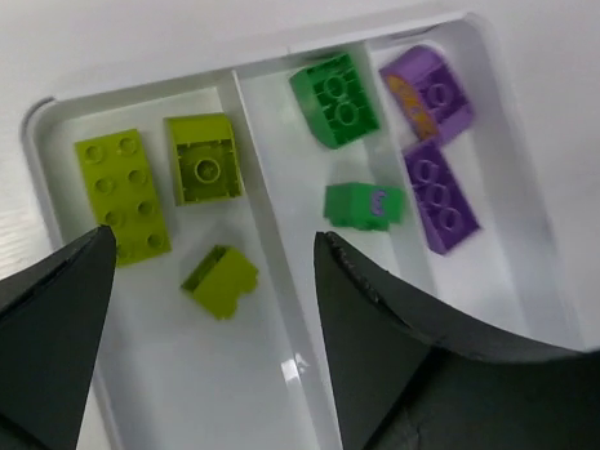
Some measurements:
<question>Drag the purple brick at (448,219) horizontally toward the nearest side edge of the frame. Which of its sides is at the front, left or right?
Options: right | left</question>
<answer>right</answer>
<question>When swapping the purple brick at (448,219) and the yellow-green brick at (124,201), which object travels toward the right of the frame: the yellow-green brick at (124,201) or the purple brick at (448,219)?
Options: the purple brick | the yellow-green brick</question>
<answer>the yellow-green brick</answer>
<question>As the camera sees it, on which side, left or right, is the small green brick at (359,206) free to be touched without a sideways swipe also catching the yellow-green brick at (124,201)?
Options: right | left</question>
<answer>right</answer>
